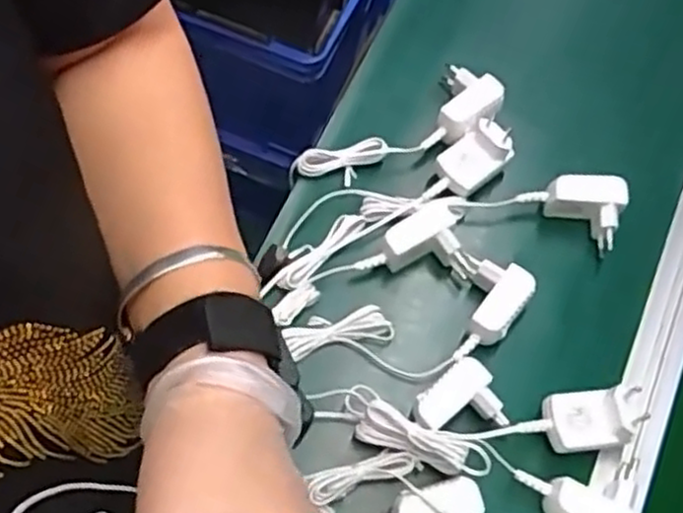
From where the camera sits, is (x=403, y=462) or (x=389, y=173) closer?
(x=403, y=462)

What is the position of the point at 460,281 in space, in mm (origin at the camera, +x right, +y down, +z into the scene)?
(100, 21, 620)

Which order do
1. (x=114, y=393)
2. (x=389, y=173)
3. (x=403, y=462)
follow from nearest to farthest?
1. (x=114, y=393)
2. (x=403, y=462)
3. (x=389, y=173)

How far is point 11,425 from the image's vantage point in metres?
0.271

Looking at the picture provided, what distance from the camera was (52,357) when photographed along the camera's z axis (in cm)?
26.2

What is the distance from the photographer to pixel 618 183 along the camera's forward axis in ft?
1.943

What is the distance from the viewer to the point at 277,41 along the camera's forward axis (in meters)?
0.914

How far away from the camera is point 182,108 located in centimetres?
34.1

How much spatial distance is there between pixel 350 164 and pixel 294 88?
509 millimetres

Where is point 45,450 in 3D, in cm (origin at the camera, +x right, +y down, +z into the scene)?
(-11.9, 7.8, 29.7)

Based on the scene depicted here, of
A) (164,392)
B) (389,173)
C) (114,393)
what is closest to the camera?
(164,392)

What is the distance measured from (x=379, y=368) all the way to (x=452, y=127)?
0.211 metres

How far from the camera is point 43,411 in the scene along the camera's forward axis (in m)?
0.279

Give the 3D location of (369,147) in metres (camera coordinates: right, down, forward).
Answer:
(0.023, -0.091, 0.619)

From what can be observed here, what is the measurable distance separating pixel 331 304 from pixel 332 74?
54.6 cm

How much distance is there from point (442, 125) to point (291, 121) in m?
0.528

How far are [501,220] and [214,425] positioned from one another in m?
0.444

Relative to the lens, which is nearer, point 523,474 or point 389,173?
point 523,474

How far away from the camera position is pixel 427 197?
61.1cm

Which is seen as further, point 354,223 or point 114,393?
point 354,223

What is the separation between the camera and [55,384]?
272 millimetres

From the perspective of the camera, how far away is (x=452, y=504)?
0.495 m

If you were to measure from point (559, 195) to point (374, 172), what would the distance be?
6.07 inches
